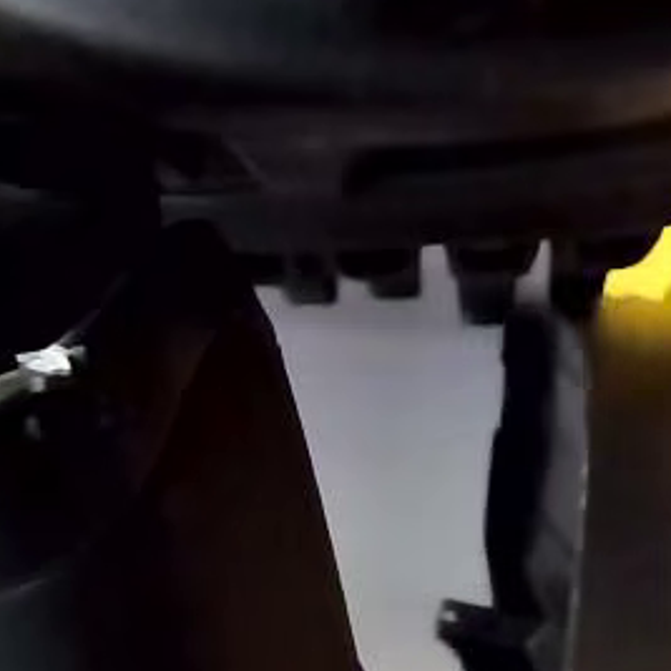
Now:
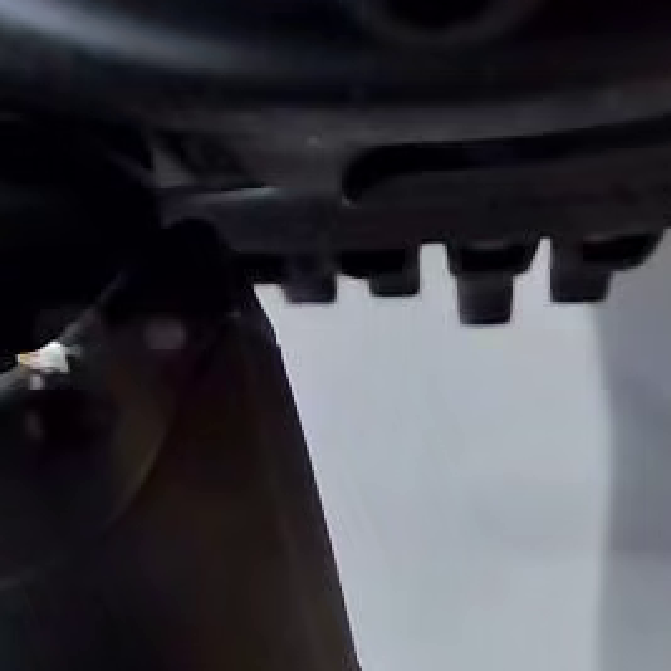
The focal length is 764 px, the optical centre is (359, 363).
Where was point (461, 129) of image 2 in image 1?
on the gripper
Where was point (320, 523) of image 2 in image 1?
on the gripper
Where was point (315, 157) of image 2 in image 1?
on the gripper
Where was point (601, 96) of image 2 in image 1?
on the gripper
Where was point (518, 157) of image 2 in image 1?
on the gripper
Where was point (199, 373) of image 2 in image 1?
on the gripper
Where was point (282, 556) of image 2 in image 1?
on the gripper
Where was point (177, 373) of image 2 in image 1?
on the gripper
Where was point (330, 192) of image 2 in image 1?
on the gripper
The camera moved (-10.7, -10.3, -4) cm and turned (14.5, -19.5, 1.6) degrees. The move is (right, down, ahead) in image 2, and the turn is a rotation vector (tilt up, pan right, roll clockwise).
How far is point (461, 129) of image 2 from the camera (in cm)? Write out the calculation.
In image 1: it moves with the camera, so can't triangulate
Depth by eye ≈ 6.5 cm
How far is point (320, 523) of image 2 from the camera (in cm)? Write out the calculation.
In image 1: it moves with the camera, so can't triangulate
Depth by eye ≈ 9.0 cm
